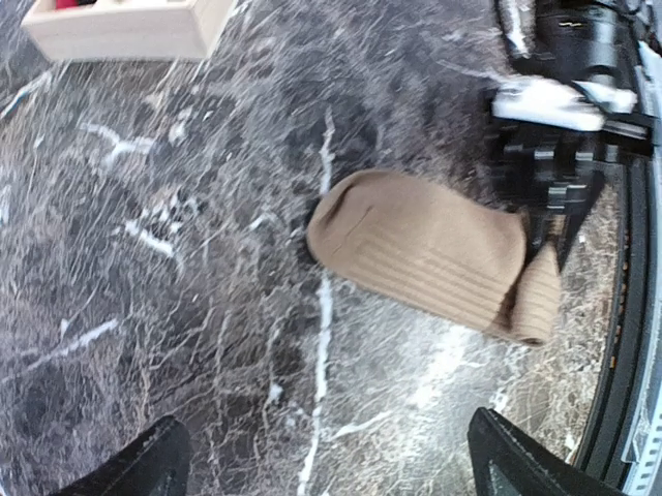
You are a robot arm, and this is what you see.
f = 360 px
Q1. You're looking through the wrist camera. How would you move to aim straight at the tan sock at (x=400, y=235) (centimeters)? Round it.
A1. Right by 4 centimetres, up by 1 centimetre

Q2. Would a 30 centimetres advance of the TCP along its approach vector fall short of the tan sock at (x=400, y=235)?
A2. No

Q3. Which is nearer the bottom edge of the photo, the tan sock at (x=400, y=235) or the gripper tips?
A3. The gripper tips

